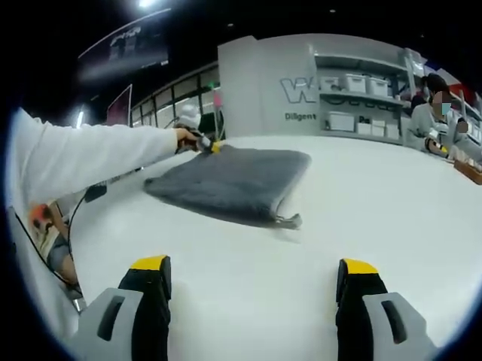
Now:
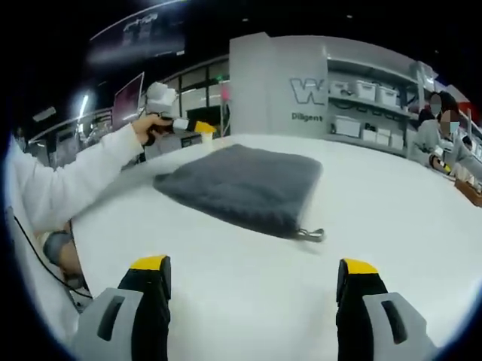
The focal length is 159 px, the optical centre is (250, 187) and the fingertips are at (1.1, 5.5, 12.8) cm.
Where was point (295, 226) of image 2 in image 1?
[269, 212]
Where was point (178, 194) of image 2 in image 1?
[163, 194]
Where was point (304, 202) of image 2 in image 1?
[283, 192]
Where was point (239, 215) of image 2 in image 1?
[217, 208]
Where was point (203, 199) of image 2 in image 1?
[184, 196]
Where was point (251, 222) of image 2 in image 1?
[228, 213]
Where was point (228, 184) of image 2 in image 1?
[210, 181]
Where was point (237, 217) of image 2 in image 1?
[216, 210]
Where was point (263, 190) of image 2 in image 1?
[244, 184]
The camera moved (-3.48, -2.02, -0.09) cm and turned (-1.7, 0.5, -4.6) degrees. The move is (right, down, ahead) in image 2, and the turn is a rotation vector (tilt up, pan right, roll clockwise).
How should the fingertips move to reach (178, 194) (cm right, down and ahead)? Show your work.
Match in image 1: (163, 194)
Lens distortion: too large to triangulate
Estimated depth ~ 27.3 cm
Right of the camera ~ -13.3 cm
Down from the camera ~ 1.3 cm
From the fingertips = (right, down, depth) - fingertips = (-13.3, 1.3, 27.3) - (1.1, 5.5, 12.8) = (-14.4, -4.2, 14.5) cm
Between the fingers? no
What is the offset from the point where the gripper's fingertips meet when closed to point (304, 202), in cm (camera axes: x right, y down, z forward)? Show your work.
Match in image 1: (283, 192)
Lens distortion: too large to triangulate
Estimated depth ~ 22.8 cm
Right of the camera ~ 8.1 cm
Down from the camera ~ 2.3 cm
From the fingertips = (right, down, depth) - fingertips = (8.1, 2.3, 22.8) - (1.1, 5.5, 12.8) = (7.0, -3.2, 10.0) cm
Between the fingers? no
